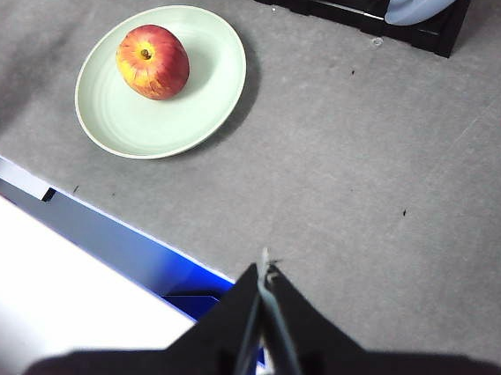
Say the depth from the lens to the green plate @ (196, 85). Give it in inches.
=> 18.1in
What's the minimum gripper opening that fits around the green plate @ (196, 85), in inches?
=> 7.8in
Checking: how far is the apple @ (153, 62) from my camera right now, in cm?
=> 40.3cm
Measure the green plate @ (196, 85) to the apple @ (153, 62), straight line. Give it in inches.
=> 2.6in
